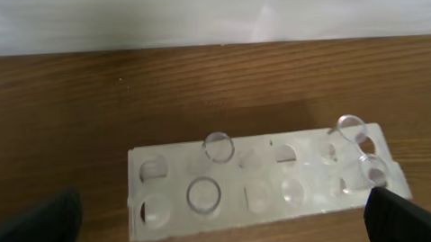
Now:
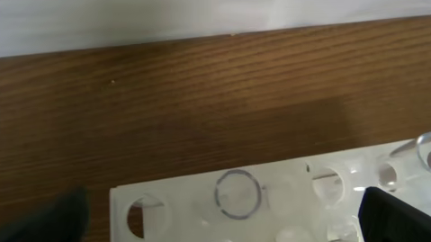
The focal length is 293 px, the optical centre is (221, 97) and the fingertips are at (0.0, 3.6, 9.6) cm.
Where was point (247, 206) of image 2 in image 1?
[225, 152]
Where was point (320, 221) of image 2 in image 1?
[277, 178]
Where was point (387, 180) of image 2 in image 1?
[327, 154]
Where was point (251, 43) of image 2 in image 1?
[238, 53]
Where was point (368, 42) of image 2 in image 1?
[334, 57]
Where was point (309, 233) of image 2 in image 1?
[268, 185]
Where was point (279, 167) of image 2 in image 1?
[250, 141]
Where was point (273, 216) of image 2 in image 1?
[243, 172]
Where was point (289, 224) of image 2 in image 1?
[255, 178]
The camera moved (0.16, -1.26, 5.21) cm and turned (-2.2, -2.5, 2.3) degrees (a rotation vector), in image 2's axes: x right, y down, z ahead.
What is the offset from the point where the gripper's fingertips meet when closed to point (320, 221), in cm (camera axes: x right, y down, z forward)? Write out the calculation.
Same point in image 1: (277, 178)
Lens distortion: small
With the camera's turn undone = (277, 178) rotated by (2.2, 2.5, -2.3) degrees = (293, 164)
Parallax in y = 164 - 221 = -57 px
Pixels from centre = 164 - 97 = 67 px
Depth = (focal length * move down - pixels from centre * move ahead) / parallax = (293 * (-1.26) - 67 * 5.21) / (-57) = (-369.18 - 349.07) / (-57) = -718.25 / (-57) = 12.6 cm
Right of the camera = (x - centre x) * depth / focal length = (320 - 221) * 12.6 / 293 = 4.3 cm
Down from the camera = (y - centre y) * depth / focal length = (221 - 97) * 12.6 / 293 = 5.3 cm
Offset = (right, down, depth) - fingertips = (4.3, 5.3, 12.6) - (0.0, 3.6, 9.6) = (4.3, 1.7, 3.0) cm
Is that point where the fingertips would close? no
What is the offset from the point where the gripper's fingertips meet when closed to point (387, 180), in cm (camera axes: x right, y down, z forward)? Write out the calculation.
Same point in image 1: (327, 154)
Lens distortion: small
With the camera's turn undone = (327, 154) rotated by (2.2, 2.5, -2.3) degrees = (343, 139)
Parallax in x = 343 - 387 = -44 px
Pixels from centre = 343 - 221 = 122 px
Depth = (focal length * move right - pixels from centre * move ahead) / parallax = (293 * 0.16 - 122 * 5.21) / (-44) = (46.88 - 635.62) / (-44) = -588.74 / (-44) = 13.4 cm
Right of the camera ~ 7.7 cm
Down from the camera ~ 3.9 cm
Offset = (right, down, depth) - fingertips = (7.7, 3.9, 13.4) - (0.0, 3.6, 9.6) = (7.7, 0.3, 3.8) cm
Is that point where the fingertips would close? no
